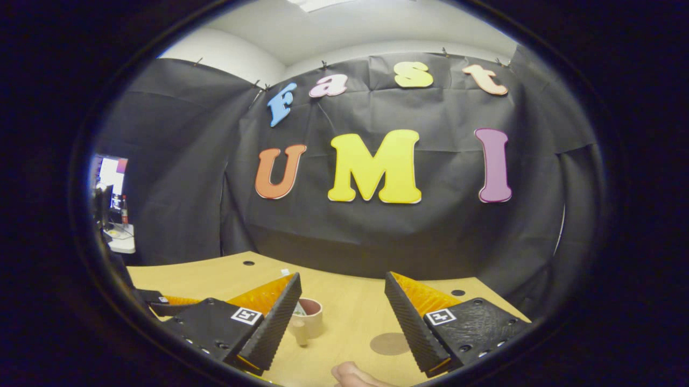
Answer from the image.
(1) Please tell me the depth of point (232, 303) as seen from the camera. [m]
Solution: Roughly 0.073m from the viewpoint.
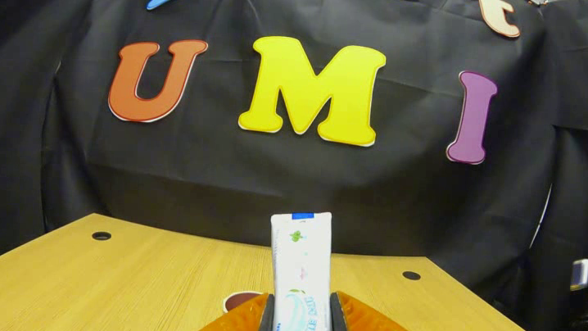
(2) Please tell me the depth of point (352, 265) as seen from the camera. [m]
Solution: Roughly 0.582m from the viewpoint.
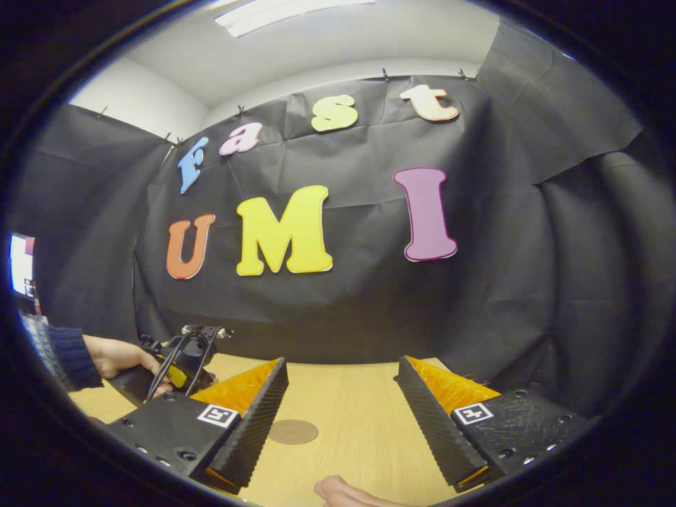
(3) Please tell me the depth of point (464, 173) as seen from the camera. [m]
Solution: Roughly 0.595m from the viewpoint.
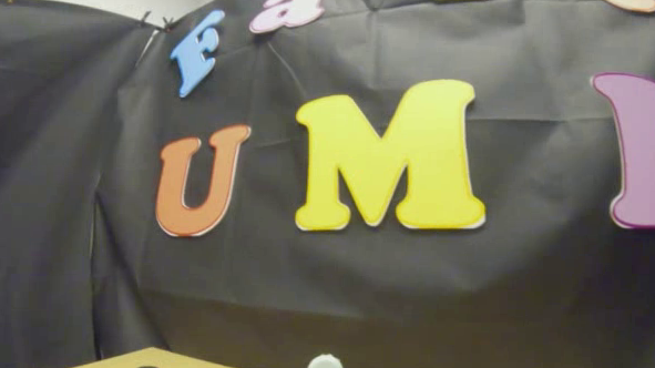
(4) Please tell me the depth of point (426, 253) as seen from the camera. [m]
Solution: Roughly 0.591m from the viewpoint.
